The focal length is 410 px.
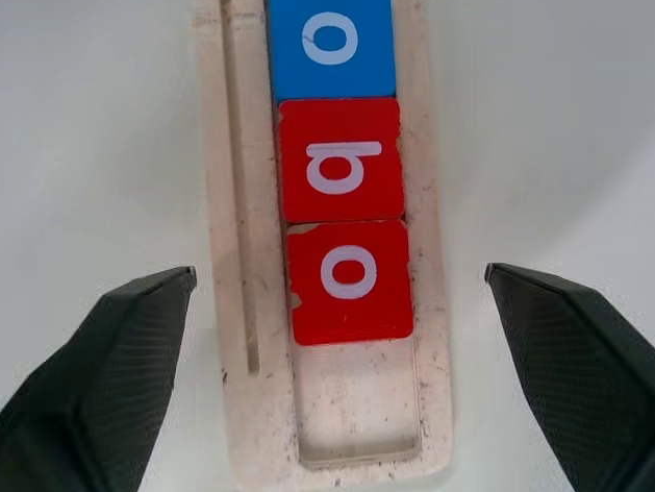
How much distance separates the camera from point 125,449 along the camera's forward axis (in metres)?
0.07

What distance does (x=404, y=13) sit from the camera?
105mm

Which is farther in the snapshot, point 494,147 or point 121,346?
point 494,147

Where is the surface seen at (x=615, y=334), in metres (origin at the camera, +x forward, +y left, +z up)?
(0.065, -0.046, -0.014)

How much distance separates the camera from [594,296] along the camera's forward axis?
72mm

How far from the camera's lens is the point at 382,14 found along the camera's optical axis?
0.10 metres

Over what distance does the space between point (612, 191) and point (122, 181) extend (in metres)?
0.14

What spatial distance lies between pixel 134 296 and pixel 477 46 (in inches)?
4.51

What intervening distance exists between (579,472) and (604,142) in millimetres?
95

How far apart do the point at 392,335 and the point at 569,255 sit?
0.204 ft

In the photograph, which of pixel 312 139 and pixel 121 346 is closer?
pixel 121 346

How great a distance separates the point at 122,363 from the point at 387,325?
0.06m

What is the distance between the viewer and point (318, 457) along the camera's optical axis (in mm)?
102

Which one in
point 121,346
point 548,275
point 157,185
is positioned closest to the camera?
point 121,346

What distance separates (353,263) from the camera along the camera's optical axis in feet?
0.33

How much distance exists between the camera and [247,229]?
10.0 cm

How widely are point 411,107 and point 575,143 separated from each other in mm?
55

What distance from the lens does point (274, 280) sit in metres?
0.10

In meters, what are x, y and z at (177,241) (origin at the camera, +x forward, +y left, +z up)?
(0.117, 0.043, 0.001)

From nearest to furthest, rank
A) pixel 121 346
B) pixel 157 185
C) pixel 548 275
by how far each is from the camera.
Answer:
pixel 121 346 → pixel 548 275 → pixel 157 185

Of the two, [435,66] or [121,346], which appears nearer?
[121,346]

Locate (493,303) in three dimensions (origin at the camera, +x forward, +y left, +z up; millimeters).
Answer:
(120, -48, -17)

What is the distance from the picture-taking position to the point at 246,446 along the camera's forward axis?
10.0 centimetres
